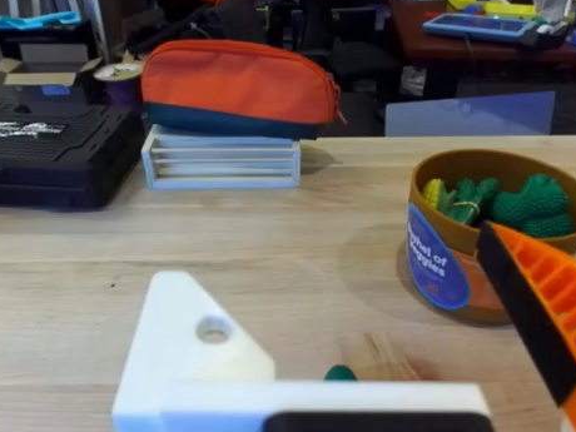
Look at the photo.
Query: What is the distance between the camera and the orange pouch @ (227, 87)?
Result: 0.523 metres
Query: how big is the orange pouch @ (227, 87) lengthwise
Result: 0.230 metres
Query: 0.2 metres: is the orange pouch @ (227, 87) wider than that? Reply YES or NO.
Result: NO
